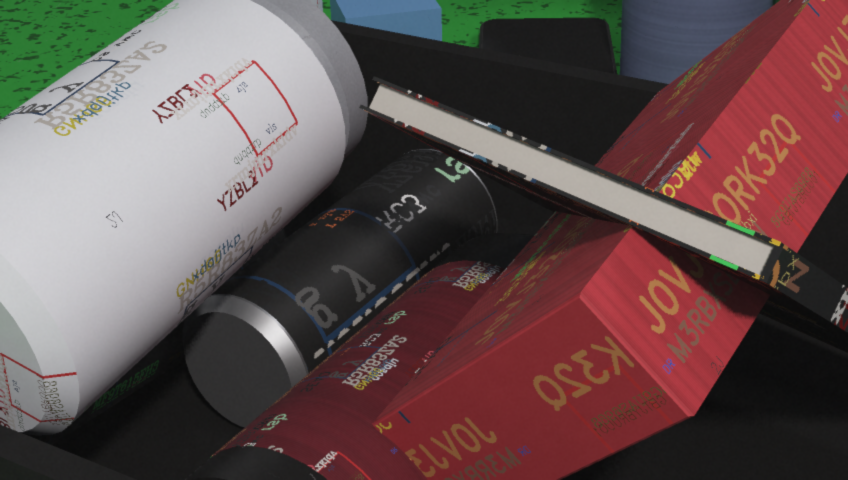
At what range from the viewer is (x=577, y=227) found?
0.39 meters

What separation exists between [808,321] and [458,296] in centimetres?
10.4

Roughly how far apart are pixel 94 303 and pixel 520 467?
119 mm

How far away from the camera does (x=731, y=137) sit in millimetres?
364

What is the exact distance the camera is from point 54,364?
37.2 centimetres

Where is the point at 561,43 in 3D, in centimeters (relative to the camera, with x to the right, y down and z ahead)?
(7.5, -10.7, 78.3)

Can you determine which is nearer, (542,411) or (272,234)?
(542,411)

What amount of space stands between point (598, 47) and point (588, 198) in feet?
1.48

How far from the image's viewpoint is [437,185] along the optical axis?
1.763 feet

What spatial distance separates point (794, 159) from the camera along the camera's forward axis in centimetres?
37.4

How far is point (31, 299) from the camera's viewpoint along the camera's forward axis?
364 millimetres

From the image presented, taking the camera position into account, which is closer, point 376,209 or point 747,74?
point 747,74

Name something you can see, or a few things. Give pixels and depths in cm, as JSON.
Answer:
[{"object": "jar", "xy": [158, 186], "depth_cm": 39.6}, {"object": "book", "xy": [626, 205], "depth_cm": 33.2}]

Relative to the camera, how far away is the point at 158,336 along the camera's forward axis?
0.41 metres

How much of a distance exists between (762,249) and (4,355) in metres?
0.20

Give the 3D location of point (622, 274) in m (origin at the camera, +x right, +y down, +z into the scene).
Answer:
(0.045, 0.008, 0.322)

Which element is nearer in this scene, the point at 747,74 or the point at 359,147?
the point at 747,74

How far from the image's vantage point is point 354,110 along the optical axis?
466mm
